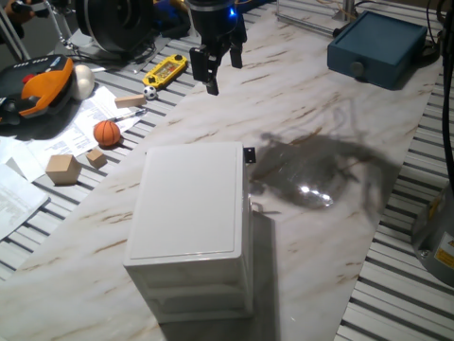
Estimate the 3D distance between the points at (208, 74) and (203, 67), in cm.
2.1
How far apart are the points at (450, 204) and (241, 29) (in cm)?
47.9
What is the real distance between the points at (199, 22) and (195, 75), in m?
0.089
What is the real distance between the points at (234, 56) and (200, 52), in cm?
13.4
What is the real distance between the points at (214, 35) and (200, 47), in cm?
3.0
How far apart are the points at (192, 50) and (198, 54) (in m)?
0.013
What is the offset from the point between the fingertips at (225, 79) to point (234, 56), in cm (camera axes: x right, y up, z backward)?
1.5, 4.5, -0.8
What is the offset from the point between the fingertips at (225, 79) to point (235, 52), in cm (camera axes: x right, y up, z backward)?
2.0, 5.0, 0.1
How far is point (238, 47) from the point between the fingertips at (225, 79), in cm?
6.3
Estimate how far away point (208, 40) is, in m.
0.727
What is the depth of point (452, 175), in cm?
70.7
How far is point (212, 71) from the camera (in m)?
0.759
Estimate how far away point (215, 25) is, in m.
0.705
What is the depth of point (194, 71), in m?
0.745
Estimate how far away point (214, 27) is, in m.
0.708
